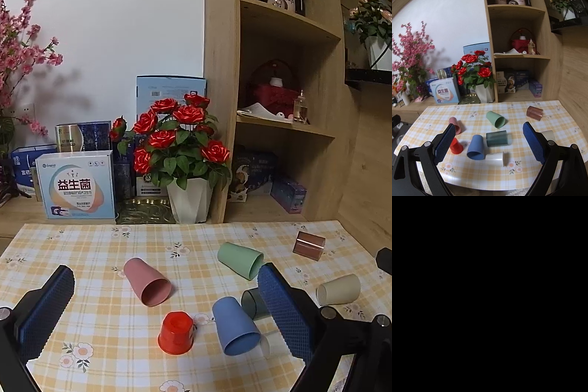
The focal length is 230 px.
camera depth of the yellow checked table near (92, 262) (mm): 525
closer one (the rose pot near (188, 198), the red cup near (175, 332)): red cup
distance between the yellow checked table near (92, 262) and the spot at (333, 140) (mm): 884
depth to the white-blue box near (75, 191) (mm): 704
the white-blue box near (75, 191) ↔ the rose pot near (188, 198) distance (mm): 387
